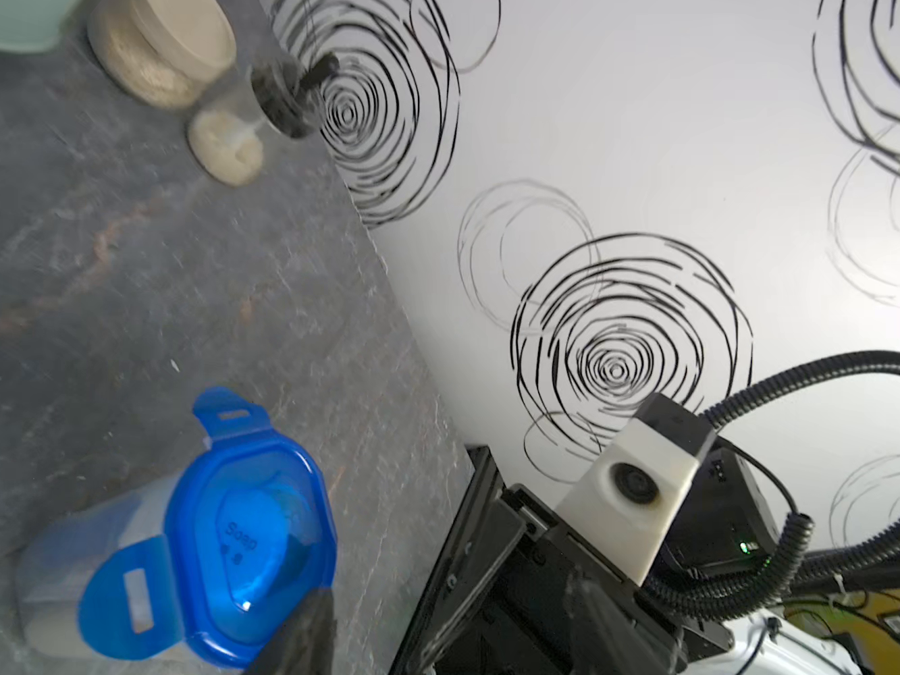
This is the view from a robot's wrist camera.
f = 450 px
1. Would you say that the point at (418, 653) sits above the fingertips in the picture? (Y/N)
N
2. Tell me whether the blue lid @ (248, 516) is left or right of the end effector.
left
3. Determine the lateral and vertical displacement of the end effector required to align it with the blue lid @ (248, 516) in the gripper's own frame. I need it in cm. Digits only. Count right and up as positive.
-8.1, -5.6
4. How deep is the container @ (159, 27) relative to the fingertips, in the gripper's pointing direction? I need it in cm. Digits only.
32.0
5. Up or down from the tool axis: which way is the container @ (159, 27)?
up
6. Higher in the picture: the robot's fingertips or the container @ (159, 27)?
the container @ (159, 27)
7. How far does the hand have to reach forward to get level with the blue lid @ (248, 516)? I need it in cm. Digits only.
7.1
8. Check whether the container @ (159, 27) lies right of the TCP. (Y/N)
N
